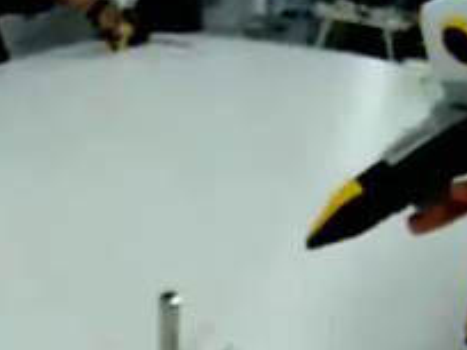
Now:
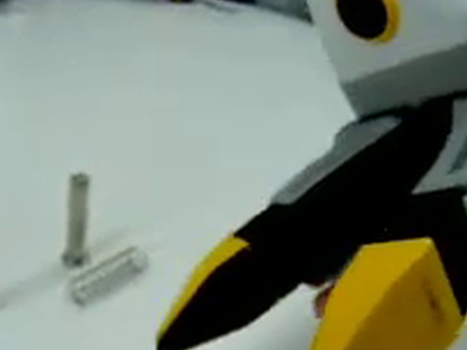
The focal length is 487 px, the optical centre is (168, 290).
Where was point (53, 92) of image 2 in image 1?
[61, 176]
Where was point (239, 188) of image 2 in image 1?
[287, 251]
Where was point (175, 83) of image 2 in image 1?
[176, 142]
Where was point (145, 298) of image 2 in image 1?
out of view
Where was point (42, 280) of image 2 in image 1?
out of view
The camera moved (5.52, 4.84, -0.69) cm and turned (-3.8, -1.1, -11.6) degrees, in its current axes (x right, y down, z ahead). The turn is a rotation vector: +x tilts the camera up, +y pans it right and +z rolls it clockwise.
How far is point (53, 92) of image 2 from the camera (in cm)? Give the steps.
Match in image 1: (61, 176)
Lens distortion: too large to triangulate
Estimated depth ~ 51.9 cm
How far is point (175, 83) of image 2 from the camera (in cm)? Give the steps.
Match in image 1: (176, 142)
Lens distortion: too large to triangulate
Estimated depth ~ 60.2 cm
